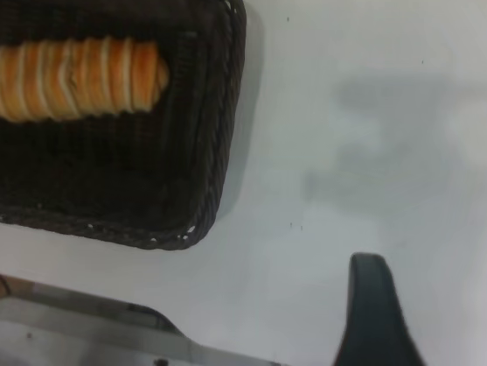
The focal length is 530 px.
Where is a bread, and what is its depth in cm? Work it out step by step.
Position in the image: (80, 79)
Endpoints: (78, 40), (82, 117)
Size in the image = √((82 - 78)² + (117 - 40)²) = 77 px
True size ≈ 6.1 cm
Depth = focal length · true size / size in the image = 530 · 6.1 / 77 = 42.0 cm
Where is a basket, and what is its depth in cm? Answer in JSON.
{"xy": [217, 121], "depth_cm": 37.2}
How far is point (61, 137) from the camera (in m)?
0.467
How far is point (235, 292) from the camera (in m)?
0.485
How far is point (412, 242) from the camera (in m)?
0.469
